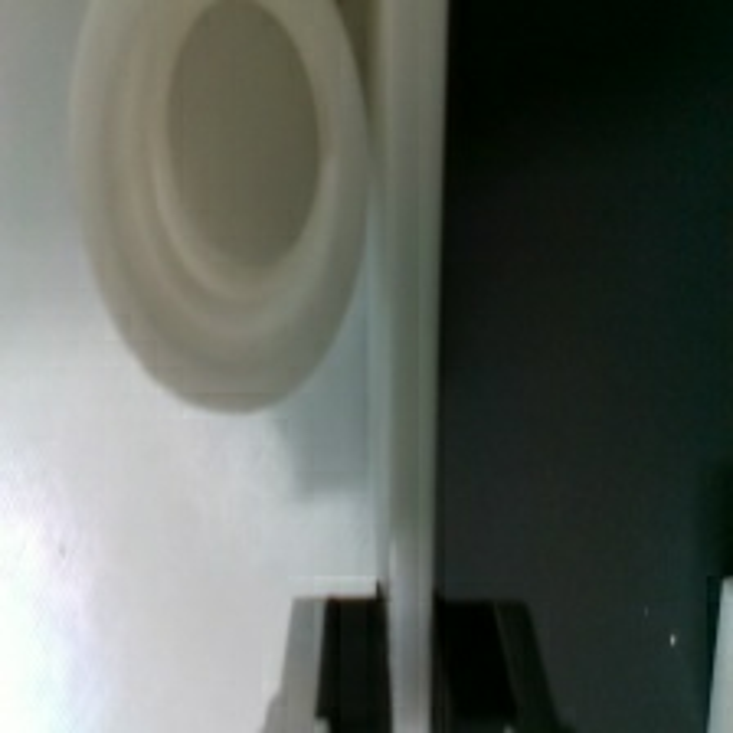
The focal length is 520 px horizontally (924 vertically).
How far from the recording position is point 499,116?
10.6cm

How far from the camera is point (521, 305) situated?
0.114 metres

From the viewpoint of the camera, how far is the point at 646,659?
140 millimetres

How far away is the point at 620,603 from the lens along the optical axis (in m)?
0.135

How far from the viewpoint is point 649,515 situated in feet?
0.428
